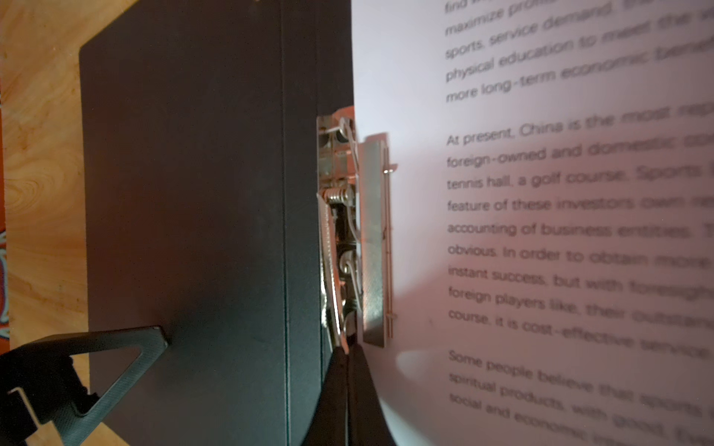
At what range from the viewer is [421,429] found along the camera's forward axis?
0.290ft

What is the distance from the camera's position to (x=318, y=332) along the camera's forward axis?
109 millimetres

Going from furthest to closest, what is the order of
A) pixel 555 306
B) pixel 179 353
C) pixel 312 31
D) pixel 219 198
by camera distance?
1. pixel 179 353
2. pixel 219 198
3. pixel 312 31
4. pixel 555 306

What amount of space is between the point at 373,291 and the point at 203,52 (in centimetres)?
15.0

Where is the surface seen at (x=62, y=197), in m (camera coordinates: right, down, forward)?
(-0.282, -0.017, 0.245)

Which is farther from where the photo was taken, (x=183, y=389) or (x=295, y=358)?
(x=183, y=389)

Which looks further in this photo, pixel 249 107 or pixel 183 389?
pixel 183 389

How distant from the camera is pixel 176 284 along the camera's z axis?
15.3cm

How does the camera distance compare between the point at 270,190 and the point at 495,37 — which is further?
the point at 270,190

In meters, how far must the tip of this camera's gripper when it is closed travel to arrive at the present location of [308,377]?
0.03

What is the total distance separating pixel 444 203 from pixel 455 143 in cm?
1.8

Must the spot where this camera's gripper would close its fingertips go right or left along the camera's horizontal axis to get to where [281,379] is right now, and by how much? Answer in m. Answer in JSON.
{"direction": "left", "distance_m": 0.031}

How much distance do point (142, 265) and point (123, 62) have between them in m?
0.14

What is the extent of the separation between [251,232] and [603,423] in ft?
0.45

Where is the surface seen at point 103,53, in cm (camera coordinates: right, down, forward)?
(-19.4, -12.0, 19.7)

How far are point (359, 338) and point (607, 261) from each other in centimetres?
8.0

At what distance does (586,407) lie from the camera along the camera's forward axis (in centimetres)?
6.9

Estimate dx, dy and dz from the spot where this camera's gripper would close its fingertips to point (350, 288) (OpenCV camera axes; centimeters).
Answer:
(0.1, -2.3, 0.7)

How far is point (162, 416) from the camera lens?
163mm

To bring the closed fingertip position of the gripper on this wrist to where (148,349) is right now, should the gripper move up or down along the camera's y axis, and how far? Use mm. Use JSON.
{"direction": "down", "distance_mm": 29}

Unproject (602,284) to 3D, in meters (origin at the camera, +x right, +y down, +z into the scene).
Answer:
(0.068, 0.017, 0.067)

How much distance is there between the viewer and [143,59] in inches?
6.63

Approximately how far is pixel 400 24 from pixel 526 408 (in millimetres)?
124

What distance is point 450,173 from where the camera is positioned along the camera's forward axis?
83 millimetres

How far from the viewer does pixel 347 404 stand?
6.8 cm

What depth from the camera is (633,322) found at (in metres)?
0.07

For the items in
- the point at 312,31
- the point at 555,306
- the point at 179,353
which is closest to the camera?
the point at 555,306
